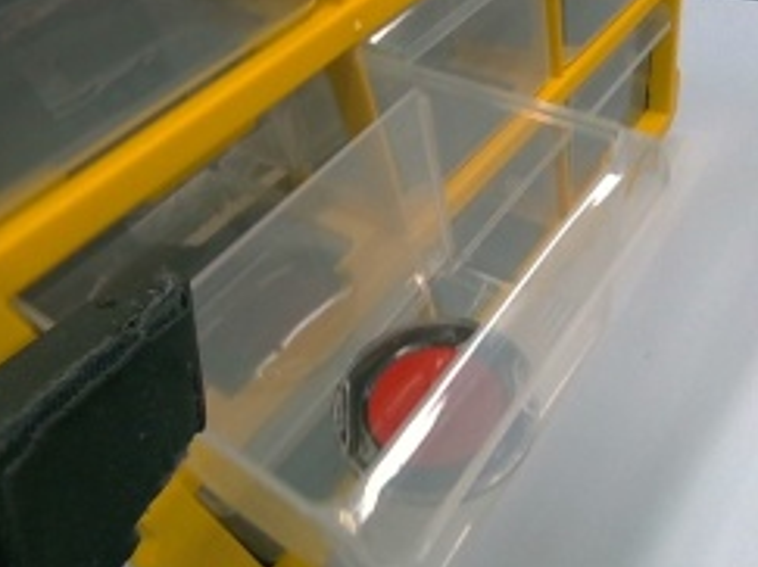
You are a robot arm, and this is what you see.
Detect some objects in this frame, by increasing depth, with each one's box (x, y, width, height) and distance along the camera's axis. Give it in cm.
1. clear plastic drawer: [22, 75, 330, 252]; 18.7 cm
2. clear plastic drawer: [568, 9, 103, 116]; 41.2 cm

